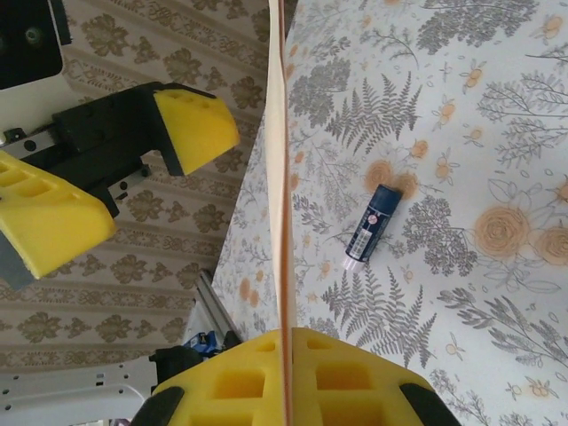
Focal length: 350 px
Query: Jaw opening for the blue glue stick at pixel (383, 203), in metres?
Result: 0.026 metres.
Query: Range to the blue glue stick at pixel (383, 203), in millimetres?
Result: 350 millimetres.
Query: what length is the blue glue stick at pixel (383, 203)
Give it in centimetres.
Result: 9.7 centimetres.
